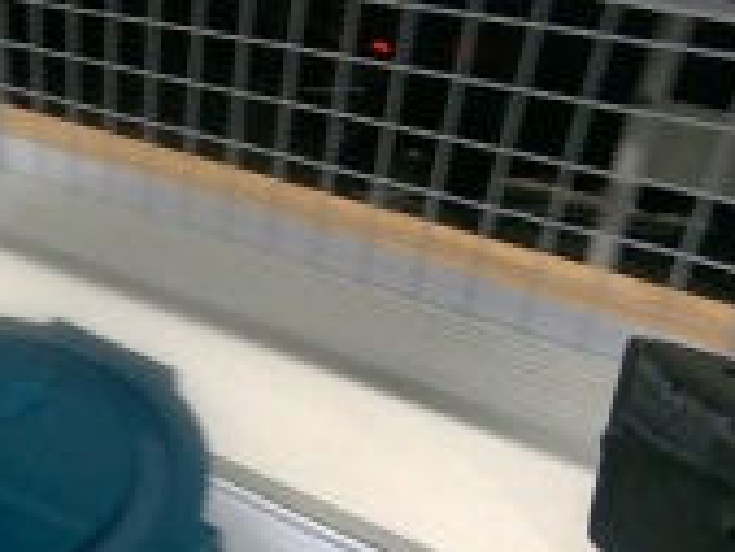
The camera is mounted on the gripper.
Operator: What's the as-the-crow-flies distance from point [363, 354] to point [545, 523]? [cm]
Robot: 11.1 cm
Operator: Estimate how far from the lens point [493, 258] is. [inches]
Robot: 21.1 in
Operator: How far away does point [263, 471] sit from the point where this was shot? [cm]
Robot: 33.4 cm
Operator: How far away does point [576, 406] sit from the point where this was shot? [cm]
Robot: 40.0 cm
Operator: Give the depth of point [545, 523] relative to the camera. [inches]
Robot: 13.1 in
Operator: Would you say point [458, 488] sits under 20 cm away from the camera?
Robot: No
